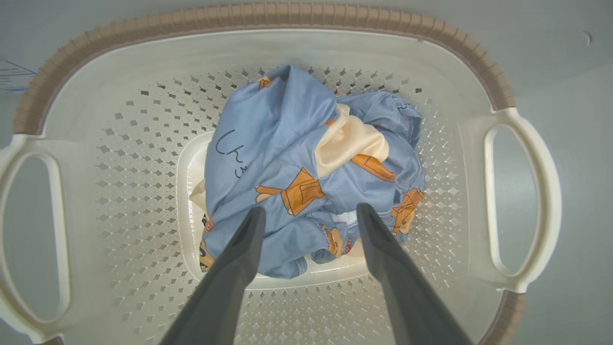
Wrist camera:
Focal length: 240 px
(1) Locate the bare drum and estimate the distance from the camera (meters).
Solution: No bare drum in view
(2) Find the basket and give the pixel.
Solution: (268, 16)
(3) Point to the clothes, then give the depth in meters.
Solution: (287, 144), 0.145 m
